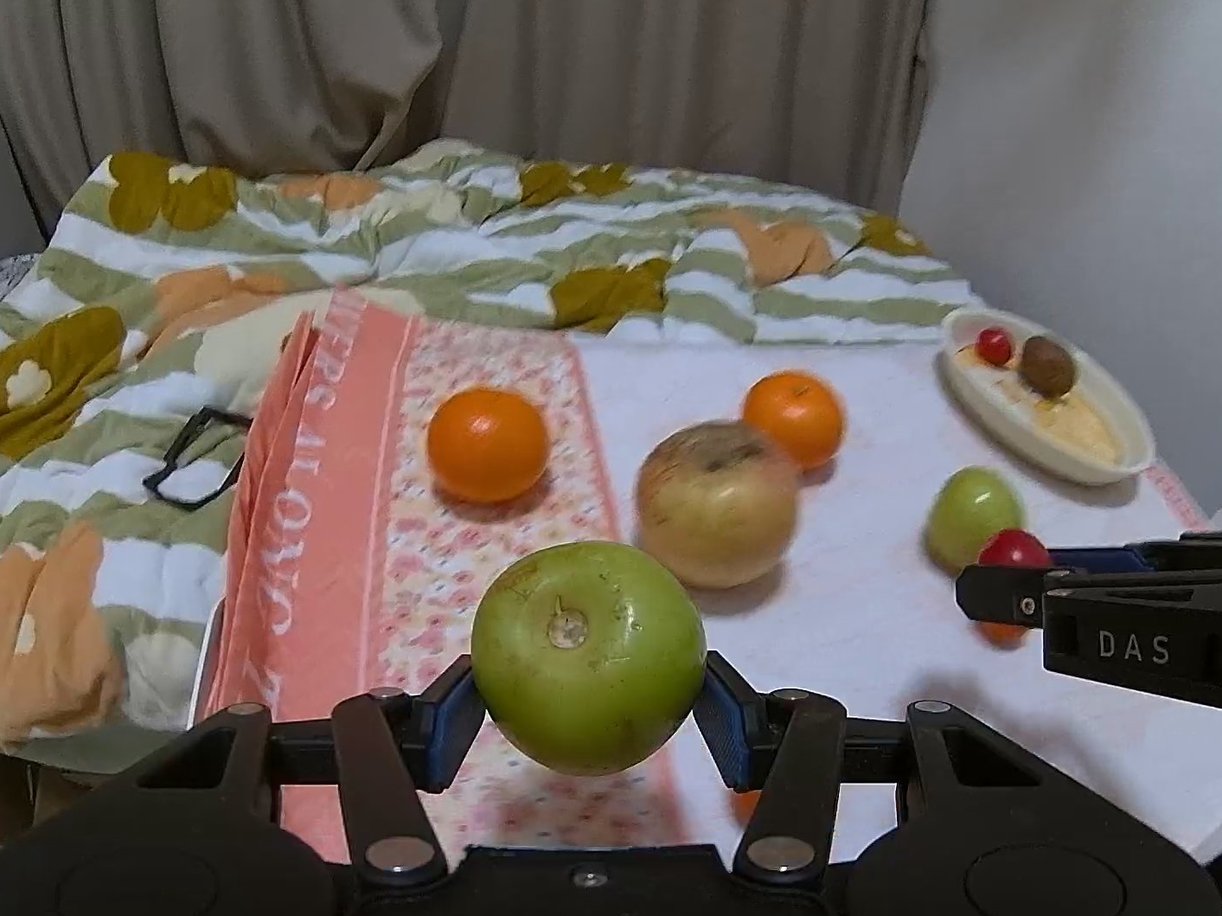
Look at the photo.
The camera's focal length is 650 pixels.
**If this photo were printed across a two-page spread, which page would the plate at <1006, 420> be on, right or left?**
right

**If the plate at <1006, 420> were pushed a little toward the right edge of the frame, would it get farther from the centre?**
yes

